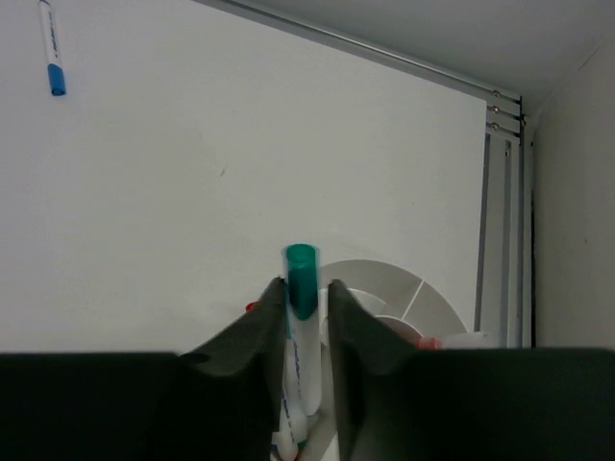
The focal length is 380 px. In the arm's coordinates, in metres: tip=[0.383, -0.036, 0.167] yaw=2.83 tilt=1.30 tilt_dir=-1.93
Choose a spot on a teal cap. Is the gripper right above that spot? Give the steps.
Teal cap: pixel (301, 280)
Spot straight below the gripper: (307, 289)
Offset right in the picture ≈ -0.005 m
Offset up in the picture ≈ -0.001 m
Picture right, in the arm's axes = (cos(yaw), sin(yaw)) = (cos(2.83), sin(2.83)) = (-0.952, 0.307)
Picture up, in the arm's axes = (-sin(yaw), cos(yaw)) = (-0.307, -0.952)
Move = offset right × picture right + offset up × picture up = -0.005 × (-0.952, 0.307) + (-0.001) × (-0.307, -0.952) = (0.005, -0.001) m
Goal = tip + move = (0.383, -0.036) + (0.005, -0.001) = (0.388, -0.037) m
Length of the move = √(0.005² + (-0.001)²) = 0.005 m
Lined up (within 0.02 m)? 0.005 < 0.02, so yes
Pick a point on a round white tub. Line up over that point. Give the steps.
Round white tub: pixel (389, 279)
Spot straight below the gripper: (307, 289)
Offset right in the picture ≈ 0.078 m
Offset up in the picture ≈ 0.045 m
Picture right, in the arm's axes = (cos(yaw), sin(yaw)) = (cos(2.83), sin(2.83)) = (-0.952, 0.307)
Picture up, in the arm's axes = (-sin(yaw), cos(yaw)) = (-0.307, -0.952)
Move = offset right × picture right + offset up × picture up = 0.078 × (-0.952, 0.307) + 0.045 × (-0.307, -0.952) = (-0.088, -0.019) m
Goal = tip + move = (0.383, -0.036) + (-0.088, -0.019) = (0.295, -0.055) m
Length of the move = √((-0.088)² + (-0.019)²) = 0.090 m
Lined up before moving (within 0.02 m)? 0.090 ≥ 0.02, so no
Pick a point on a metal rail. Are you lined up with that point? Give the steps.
Metal rail: pixel (500, 192)
Spot straight below the gripper: (307, 289)
Offset right in the picture ≈ 0.254 m
Offset up in the picture ≈ 0.184 m
Picture right, in the arm's axes = (cos(yaw), sin(yaw)) = (cos(2.83), sin(2.83)) = (-0.952, 0.307)
Picture up, in the arm's axes = (-sin(yaw), cos(yaw)) = (-0.307, -0.952)
Move = offset right × picture right + offset up × picture up = 0.254 × (-0.952, 0.307) + 0.184 × (-0.307, -0.952) = (-0.298, -0.097) m
Goal = tip + move = (0.383, -0.036) + (-0.298, -0.097) = (0.085, -0.133) m
Length of the move = √((-0.298)² + (-0.097)²) = 0.313 m
Lined up (within 0.02 m)? 0.313 ≥ 0.02, so no
